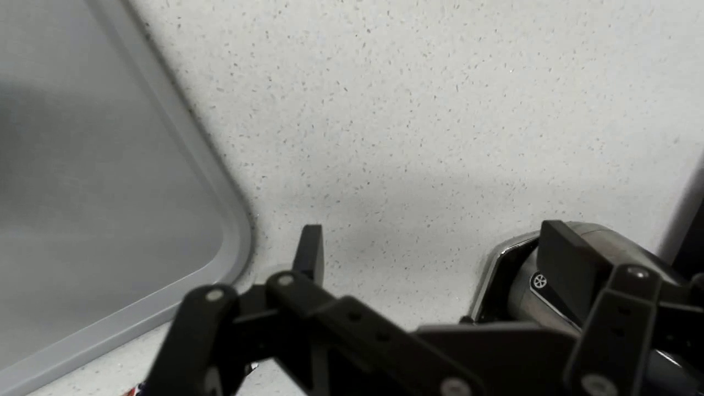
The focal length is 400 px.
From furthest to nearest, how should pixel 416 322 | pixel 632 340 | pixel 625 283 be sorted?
pixel 416 322 > pixel 625 283 > pixel 632 340

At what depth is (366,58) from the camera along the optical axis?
302mm

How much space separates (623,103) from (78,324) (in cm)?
52.0

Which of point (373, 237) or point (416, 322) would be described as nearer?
point (373, 237)

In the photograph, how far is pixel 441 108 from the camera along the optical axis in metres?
0.337

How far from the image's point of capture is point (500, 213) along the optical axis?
0.400 m

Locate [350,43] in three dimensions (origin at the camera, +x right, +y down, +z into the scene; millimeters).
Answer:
(-4, -113, 294)

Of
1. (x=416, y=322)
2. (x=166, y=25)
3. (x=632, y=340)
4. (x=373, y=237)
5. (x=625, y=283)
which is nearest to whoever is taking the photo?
(x=632, y=340)

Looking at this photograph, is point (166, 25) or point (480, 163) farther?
point (480, 163)

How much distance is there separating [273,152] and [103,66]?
0.119m

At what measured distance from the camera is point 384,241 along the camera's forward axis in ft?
1.208

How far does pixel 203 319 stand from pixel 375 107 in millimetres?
248

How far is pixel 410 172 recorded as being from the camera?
0.350m

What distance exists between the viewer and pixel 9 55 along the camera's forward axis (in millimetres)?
234

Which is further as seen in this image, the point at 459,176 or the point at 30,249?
the point at 459,176

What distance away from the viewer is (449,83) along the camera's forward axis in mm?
331

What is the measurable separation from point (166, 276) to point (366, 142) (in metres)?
0.187

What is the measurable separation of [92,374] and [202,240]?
0.489 feet

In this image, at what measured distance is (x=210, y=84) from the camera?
275 mm

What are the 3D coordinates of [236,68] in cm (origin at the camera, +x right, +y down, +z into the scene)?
(-8.1, -8.9, 27.7)

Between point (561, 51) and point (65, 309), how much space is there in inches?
17.78

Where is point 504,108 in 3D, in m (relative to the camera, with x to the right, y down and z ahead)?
(0.132, -0.079, 0.357)

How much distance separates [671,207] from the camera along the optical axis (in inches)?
19.12
